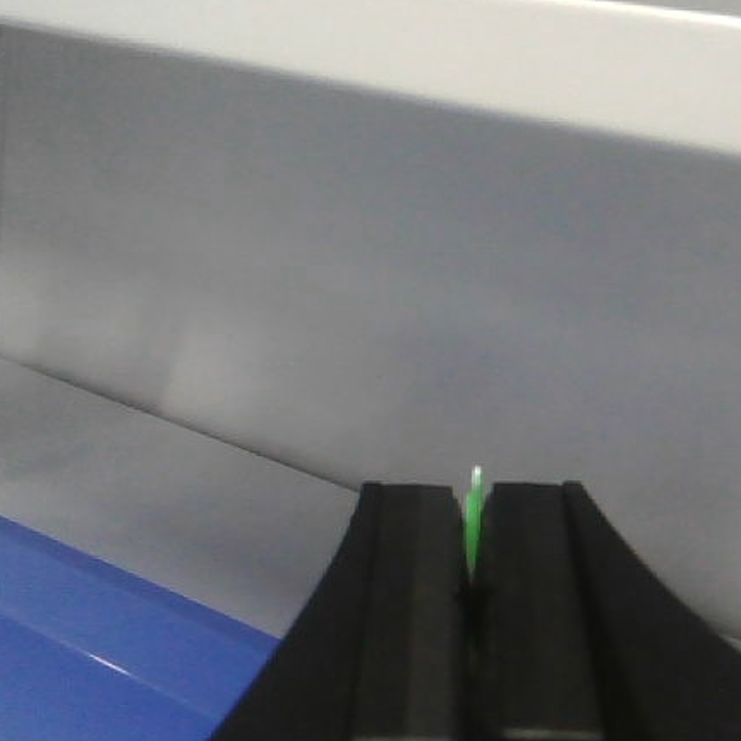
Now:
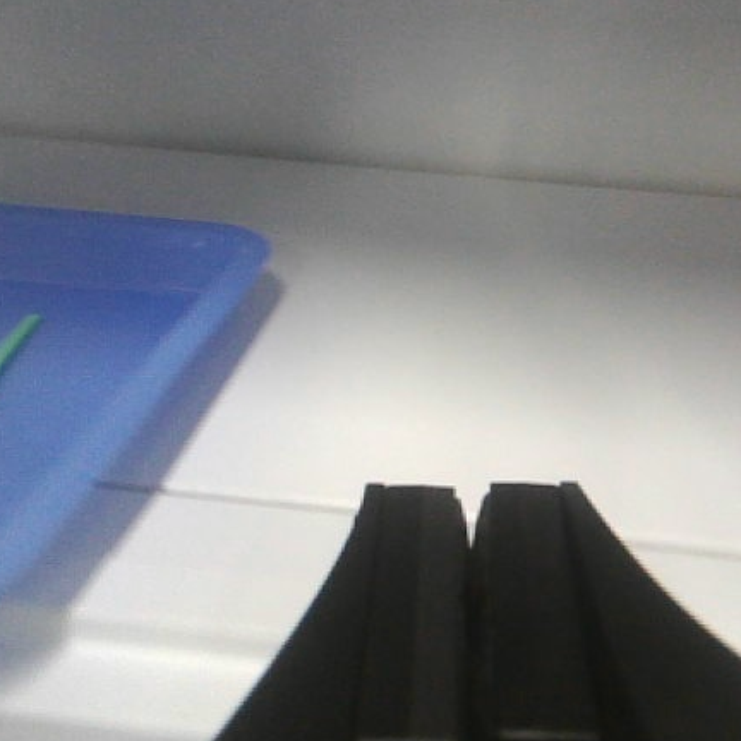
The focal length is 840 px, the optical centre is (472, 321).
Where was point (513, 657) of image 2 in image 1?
on the gripper
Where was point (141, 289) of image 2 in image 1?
out of view
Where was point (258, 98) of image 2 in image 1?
hidden
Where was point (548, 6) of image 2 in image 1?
out of view
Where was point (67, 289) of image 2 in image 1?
out of view
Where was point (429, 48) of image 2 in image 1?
[739, 531]
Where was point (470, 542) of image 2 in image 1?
on the gripper
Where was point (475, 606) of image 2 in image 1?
on the gripper
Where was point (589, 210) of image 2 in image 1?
out of view
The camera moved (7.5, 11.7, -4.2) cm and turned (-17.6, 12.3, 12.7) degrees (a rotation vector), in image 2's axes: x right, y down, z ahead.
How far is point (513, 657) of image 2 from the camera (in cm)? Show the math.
Same point in image 1: it moves with the camera, so can't triangulate
Depth ≈ 7.8 cm
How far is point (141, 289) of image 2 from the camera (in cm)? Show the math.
Same point in image 1: out of view, so can't triangulate
Depth ≈ 36.9 cm
